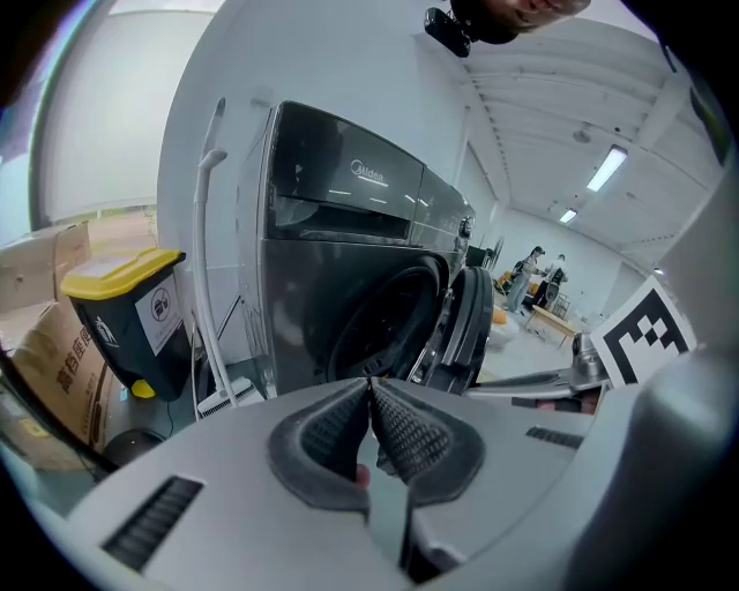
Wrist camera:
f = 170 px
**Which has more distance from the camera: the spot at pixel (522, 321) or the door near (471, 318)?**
the spot at pixel (522, 321)

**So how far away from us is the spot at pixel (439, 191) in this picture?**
0.283 m

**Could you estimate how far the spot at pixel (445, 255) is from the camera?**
0.409 m

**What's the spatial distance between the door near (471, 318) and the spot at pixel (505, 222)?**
6.499 m

